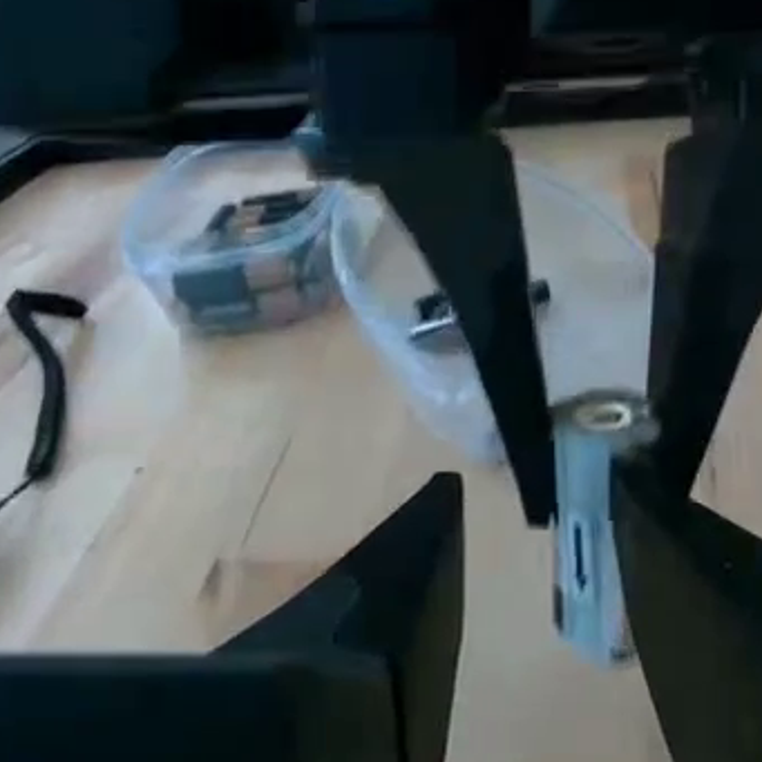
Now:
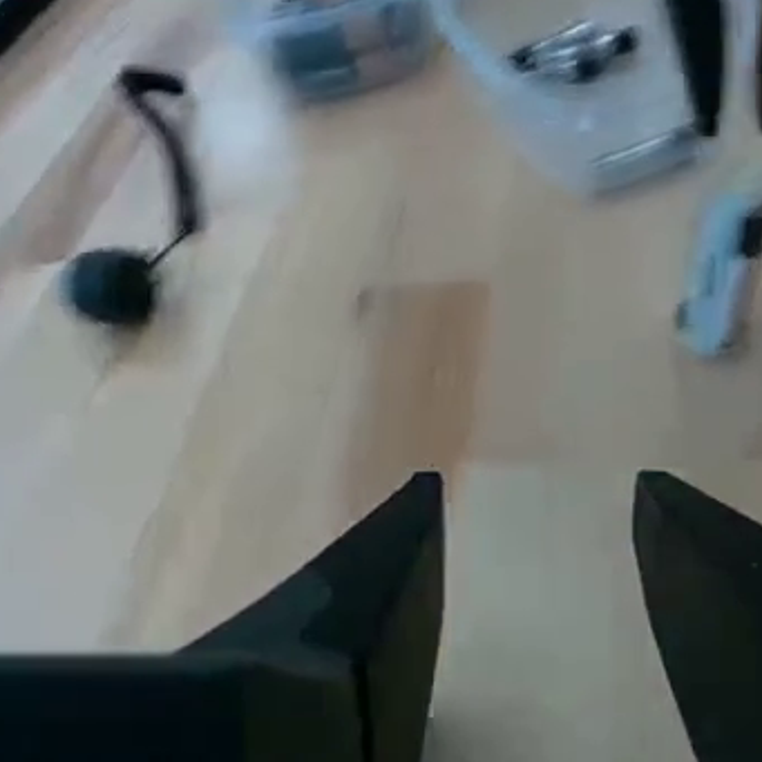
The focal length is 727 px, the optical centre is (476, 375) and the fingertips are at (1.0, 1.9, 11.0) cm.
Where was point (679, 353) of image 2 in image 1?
[564, 662]
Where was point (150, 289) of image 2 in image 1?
out of view
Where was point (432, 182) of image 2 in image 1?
[318, 432]
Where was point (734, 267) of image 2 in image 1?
[609, 548]
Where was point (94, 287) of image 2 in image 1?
out of view
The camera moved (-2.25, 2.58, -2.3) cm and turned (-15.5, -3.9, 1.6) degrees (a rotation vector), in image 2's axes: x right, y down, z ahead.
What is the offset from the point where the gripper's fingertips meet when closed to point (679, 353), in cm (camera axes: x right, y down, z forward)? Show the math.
Same point in image 1: (564, 662)
Lens distortion: small
Without the rotation = (564, 662) rotated by (15.5, 3.9, -1.6) degrees = (613, 451)
Parallax in y = 451 - 353 = 98 px
Pixels from centre = 451 - 375 = 76 px
Depth = (focal length * move down - pixels from centre * move ahead) / parallax = (727 * 2.58 - 76 * (-2.3)) / 98 = (1875.66 - (-174.8)) / 98 = 2050.46 / 98 = 20.9 cm
Right of the camera = (x - centre x) * depth / focal length = (679 - 476) * 20.9 / 727 = 5.8 cm
Down from the camera = (y - centre y) * depth / focal length = (353 - 375) * 20.9 / 727 = -0.6 cm
From the fingertips = (right, down, depth) - fingertips = (5.8, -0.6, 20.9) - (1.0, 1.9, 11.0) = (4.8, -2.5, 9.9) cm
Between the fingers? no
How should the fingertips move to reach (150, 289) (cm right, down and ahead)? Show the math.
Same point in image 1: out of view, so can't triangulate
Depth: about 26.8 cm
Right of the camera = (x - centre x) * depth / focal length = (150 - 476) * 26.8 / 727 = -12.0 cm
Down from the camera = (y - centre y) * depth / focal length = (289 - 375) * 26.8 / 727 = -3.2 cm
From the fingertips = (right, down, depth) - fingertips = (-12.0, -3.2, 26.8) - (1.0, 1.9, 11.0) = (-13.0, -5.1, 15.8) cm
Between the fingers? no
